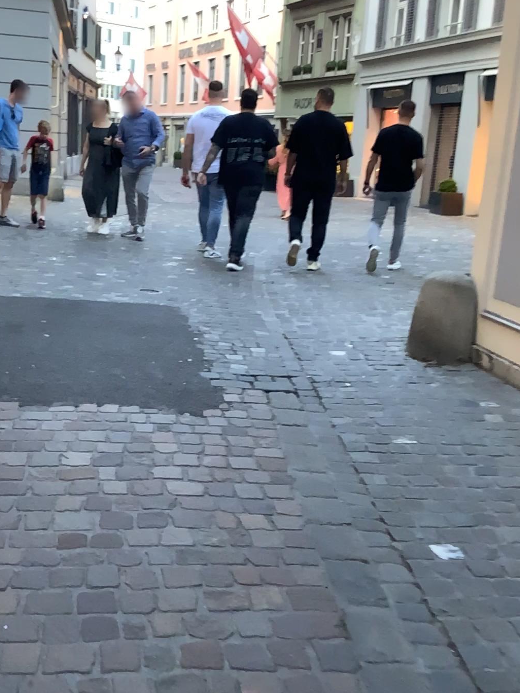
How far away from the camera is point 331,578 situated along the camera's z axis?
2388mm

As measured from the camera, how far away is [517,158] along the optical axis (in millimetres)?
4232

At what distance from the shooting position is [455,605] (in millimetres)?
2300

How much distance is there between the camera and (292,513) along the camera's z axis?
276cm

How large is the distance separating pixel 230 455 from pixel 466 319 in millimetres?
2064

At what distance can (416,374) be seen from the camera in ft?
14.5

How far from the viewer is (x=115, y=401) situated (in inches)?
144

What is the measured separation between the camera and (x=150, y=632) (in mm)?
2021

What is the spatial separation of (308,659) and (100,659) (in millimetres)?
489

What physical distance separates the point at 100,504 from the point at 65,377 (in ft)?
4.41

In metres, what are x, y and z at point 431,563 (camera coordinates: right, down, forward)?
(0.51, 0.65, 2.52)

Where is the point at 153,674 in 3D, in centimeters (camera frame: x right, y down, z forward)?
(-24, 73, 187)

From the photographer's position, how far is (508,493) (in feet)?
9.90

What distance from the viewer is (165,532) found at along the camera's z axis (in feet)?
8.28

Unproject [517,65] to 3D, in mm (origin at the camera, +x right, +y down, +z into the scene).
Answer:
(1290, -1415, 4169)
